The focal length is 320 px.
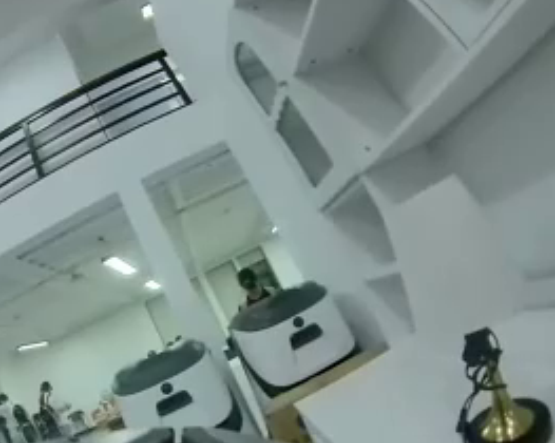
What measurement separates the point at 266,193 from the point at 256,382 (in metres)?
1.336

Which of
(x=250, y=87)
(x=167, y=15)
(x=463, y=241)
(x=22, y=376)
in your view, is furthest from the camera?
(x=22, y=376)

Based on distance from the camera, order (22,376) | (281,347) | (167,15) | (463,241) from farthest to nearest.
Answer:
(22,376), (167,15), (281,347), (463,241)

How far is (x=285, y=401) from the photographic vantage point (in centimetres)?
119.5

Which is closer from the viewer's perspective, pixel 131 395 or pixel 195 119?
pixel 131 395

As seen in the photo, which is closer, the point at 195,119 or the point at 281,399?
the point at 281,399

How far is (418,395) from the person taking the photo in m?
0.655

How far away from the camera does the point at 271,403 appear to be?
1232 mm

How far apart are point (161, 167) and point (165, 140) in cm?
26.1

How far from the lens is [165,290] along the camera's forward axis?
7.375 feet

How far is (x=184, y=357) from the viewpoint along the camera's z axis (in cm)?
136.2

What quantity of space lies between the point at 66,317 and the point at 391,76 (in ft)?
17.323

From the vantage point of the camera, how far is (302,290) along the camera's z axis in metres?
1.670

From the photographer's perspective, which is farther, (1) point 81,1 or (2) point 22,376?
(2) point 22,376

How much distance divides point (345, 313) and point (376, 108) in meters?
1.331

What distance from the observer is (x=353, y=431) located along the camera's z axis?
0.622 metres

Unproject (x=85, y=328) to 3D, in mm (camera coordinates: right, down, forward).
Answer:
(-3143, 1774, 4428)

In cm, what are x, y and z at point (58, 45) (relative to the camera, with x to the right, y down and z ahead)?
(-254.6, -236.5, 316.7)

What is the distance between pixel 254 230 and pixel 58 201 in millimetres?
3178

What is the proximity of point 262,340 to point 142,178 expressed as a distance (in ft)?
5.581

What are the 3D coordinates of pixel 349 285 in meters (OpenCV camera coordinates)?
(0.395, 0.339, 1.761)

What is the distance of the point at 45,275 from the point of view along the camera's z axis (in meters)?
3.280

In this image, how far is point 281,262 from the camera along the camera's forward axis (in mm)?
5131
